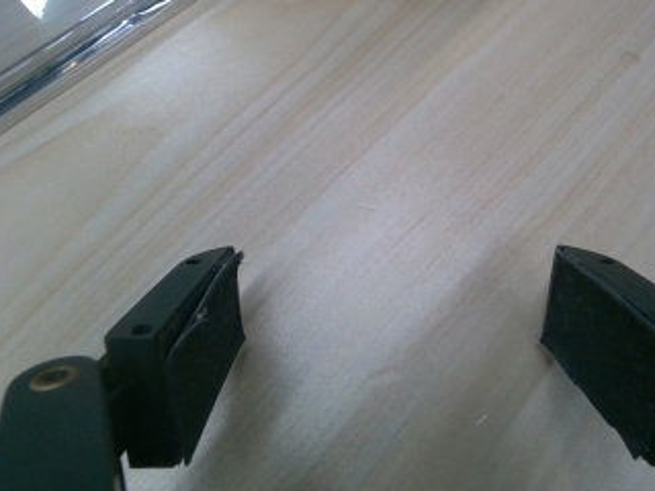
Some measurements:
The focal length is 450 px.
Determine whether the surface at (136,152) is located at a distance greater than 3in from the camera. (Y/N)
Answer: Y
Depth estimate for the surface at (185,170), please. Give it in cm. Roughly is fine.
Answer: 13
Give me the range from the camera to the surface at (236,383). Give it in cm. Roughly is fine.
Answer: 11
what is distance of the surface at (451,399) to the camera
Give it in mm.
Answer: 101
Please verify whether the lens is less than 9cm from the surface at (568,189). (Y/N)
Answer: N
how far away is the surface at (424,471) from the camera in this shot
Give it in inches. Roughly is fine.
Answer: 4
